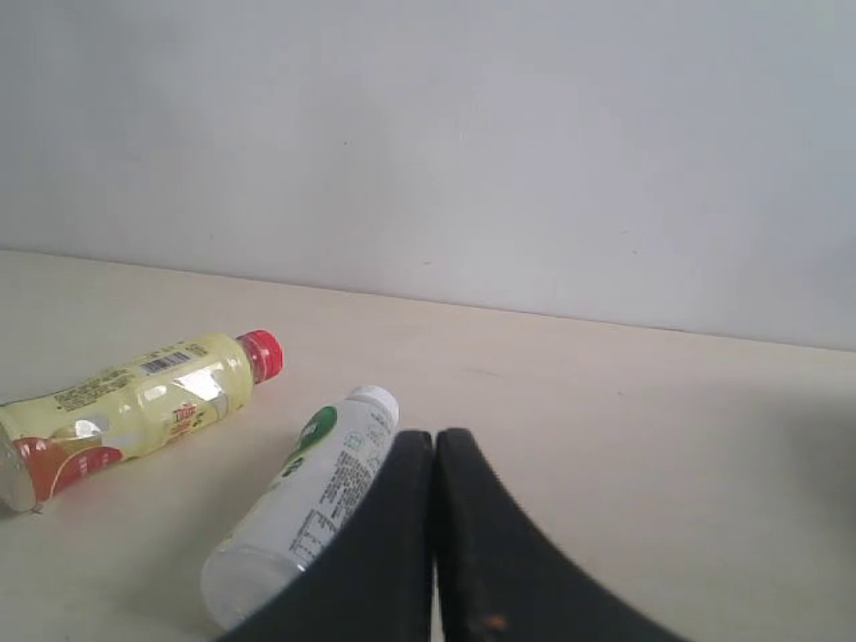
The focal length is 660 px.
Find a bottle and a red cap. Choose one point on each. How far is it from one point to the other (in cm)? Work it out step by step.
Bottle: at (138, 407), depth ≈ 44.0 cm
Red cap: at (260, 344), depth ≈ 53.2 cm
Gap across the image ≈ 6.6 cm
Depth gap = 53.2 − 44.0 = 9.2 cm
Straight-line distance = √(gap across the image² + depth gap²) = √(6.6² + 9.2²) = 11.3 cm
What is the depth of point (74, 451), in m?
0.405
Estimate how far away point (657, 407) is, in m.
0.560
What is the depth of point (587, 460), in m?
0.487
